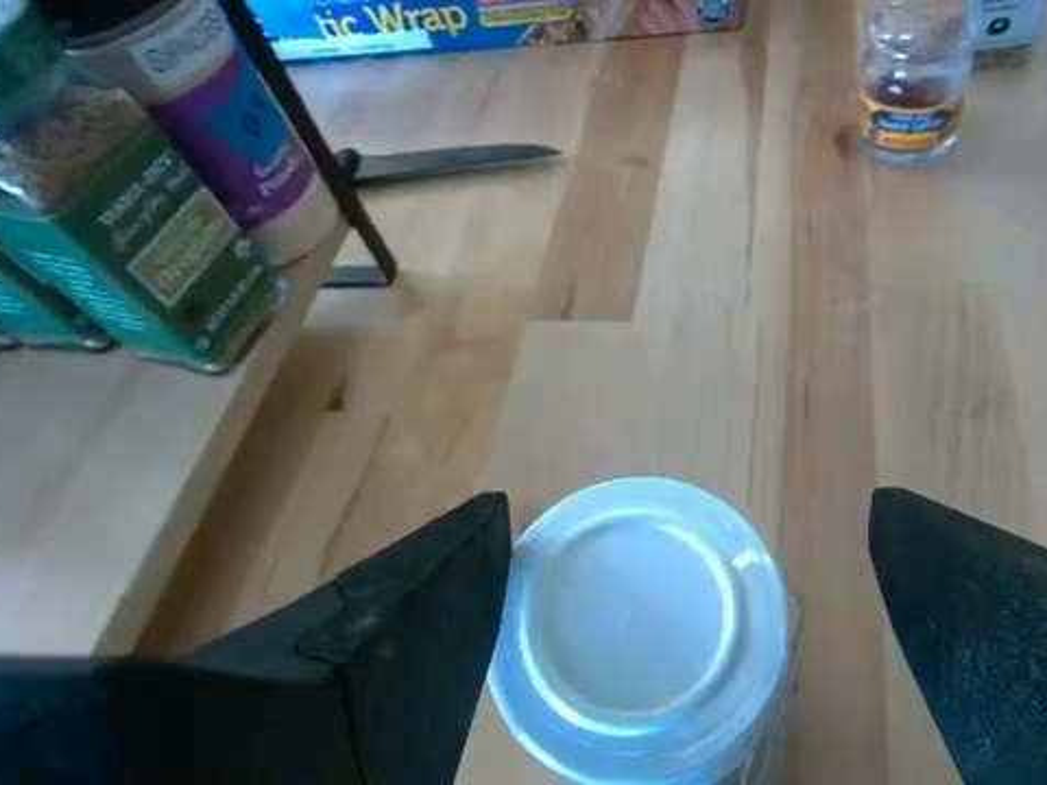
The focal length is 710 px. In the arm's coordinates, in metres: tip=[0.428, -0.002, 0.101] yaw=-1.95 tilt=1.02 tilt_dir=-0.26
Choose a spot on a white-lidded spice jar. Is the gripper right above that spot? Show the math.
White-lidded spice jar: at (635, 622)
Going straight down, the gripper lands at: (682, 521)
Error right in the image ≈ -0.006 m
Error up in the image ≈ -0.017 m
Image right, in the arm's axes = (cos(yaw), sin(yaw)) = (cos(-1.95), sin(-1.95)) = (-0.370, -0.929)
Image up, in the arm's axes = (-sin(yaw), cos(yaw)) = (0.929, -0.370)
Move = error right * image right + error up * image up = -0.006 * (-0.370, -0.929) + (-0.017) * (0.929, -0.370) = (-0.014, 0.012) m
Target = tip + move = (0.428, -0.002) + (-0.014, 0.012) = (0.414, 0.010) m
Distance to move = sqrt((-0.014)^2 + 0.012^2) = 0.018 m
Lined up (within 0.02 m)? 0.018 < 0.02, so yes
